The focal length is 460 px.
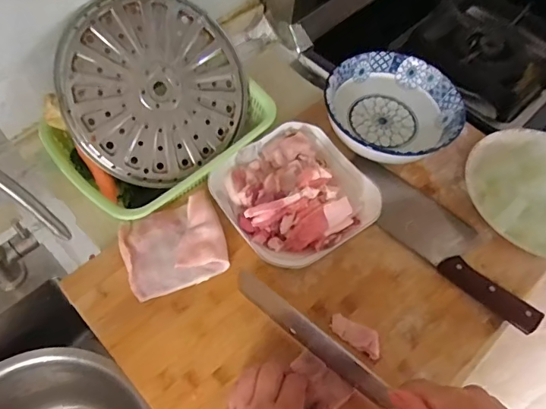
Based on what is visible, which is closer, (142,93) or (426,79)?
(142,93)

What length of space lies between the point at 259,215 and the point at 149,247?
142mm

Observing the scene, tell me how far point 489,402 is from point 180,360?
0.30m

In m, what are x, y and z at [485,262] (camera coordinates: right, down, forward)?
(0.271, 0.074, 0.608)

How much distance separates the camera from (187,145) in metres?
0.61

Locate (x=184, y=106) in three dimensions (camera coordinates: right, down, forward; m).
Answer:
(-0.118, -0.130, 0.608)

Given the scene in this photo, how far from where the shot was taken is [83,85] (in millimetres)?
544

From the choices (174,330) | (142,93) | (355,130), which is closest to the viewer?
(174,330)

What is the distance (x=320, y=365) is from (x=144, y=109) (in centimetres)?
37.6

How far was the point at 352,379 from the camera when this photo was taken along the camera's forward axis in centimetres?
50.9

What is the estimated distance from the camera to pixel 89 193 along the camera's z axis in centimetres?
55.0

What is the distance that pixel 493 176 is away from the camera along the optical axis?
62.6cm

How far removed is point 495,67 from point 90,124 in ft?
2.13

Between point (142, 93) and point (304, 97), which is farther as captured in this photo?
point (304, 97)

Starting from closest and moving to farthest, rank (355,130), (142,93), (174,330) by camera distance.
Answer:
(174,330)
(142,93)
(355,130)

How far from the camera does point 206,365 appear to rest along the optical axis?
49.5cm

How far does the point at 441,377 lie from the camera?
1.727 ft

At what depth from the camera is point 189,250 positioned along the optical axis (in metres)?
0.56

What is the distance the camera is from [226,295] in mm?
539

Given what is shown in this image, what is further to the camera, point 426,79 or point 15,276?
point 426,79

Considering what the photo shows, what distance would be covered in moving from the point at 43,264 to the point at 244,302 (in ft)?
0.86

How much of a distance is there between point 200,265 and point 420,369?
0.28m

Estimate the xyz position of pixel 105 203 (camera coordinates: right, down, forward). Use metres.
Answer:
(-0.206, -0.001, 0.553)
